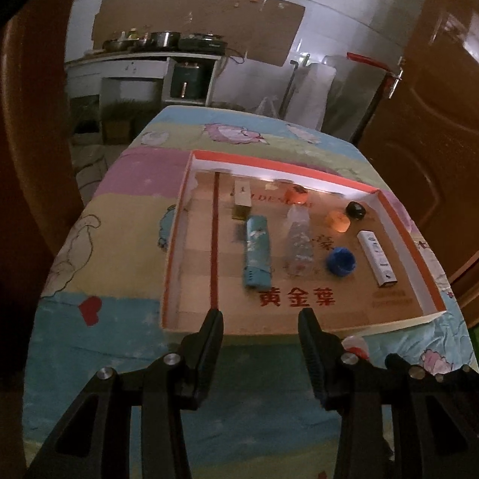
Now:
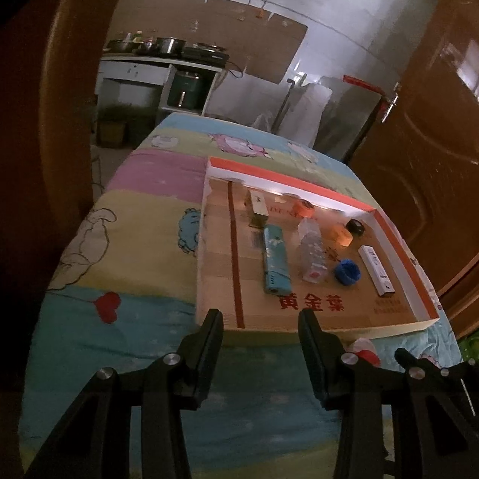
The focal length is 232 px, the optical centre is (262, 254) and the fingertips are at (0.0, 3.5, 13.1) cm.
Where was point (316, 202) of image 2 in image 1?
[312, 186]
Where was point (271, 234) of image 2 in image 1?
[254, 226]
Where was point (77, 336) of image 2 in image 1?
[65, 339]
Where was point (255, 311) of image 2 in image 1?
[232, 310]
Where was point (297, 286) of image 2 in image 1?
[282, 280]
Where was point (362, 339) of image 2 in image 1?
[353, 336]
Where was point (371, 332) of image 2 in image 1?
[366, 329]
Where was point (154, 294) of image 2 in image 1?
[132, 297]
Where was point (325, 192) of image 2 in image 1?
[321, 175]
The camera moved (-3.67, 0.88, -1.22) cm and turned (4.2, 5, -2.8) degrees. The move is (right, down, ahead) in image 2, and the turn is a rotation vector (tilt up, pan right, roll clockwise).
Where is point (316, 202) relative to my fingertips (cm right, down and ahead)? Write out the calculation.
In image 1: (312, 186)
Lens distortion: small
Without the rotation = (312, 186) rotated by (-4.2, -5, 2.8) degrees = (293, 207)
Shift in x = 293 - 316 = -23 px
Pixels from centre = 293 - 262 = 31 px
Depth = (focal length * move right - pixels from centre * move ahead) / shift = (232 * (-3.67) - 31 * (-1.22)) / (-23) = (-851.44 - (-37.82)) / (-23) = -813.62 / (-23) = 35.4 cm
Right of the camera ~ 8.4 cm
Down from the camera ~ -8.3 cm
Offset = (right, down, depth) - fingertips = (8.4, -8.3, 35.4) - (0.0, 3.5, 13.1) = (8.4, -11.8, 22.3) cm
If I closed now, would that point be between the fingertips? no
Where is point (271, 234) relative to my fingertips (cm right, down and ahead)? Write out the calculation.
In image 1: (254, 226)
Lens distortion: small
Without the rotation = (254, 226) rotated by (-4.2, -5, 2.8) degrees = (235, 242)
Shift in x = 235 - 271 = -36 px
Pixels from centre = 235 - 262 = -27 px
Depth = (focal length * move right - pixels from centre * move ahead) / shift = (232 * (-3.67) - (-27) * (-1.22)) / (-36) = (-851.44 - 32.94) / (-36) = -884.38 / (-36) = 24.6 cm
Right of the camera = (x - centre x) * depth / focal length = (271 - 262) * 24.6 / 232 = 1.0 cm
Down from the camera = (y - centre y) * depth / focal length = (234 - 254) * 24.6 / 232 = -2.1 cm
Offset = (right, down, depth) - fingertips = (1.0, -2.1, 24.6) - (0.0, 3.5, 13.1) = (1.0, -5.6, 11.5) cm
If I closed now, would that point be between the fingertips? no
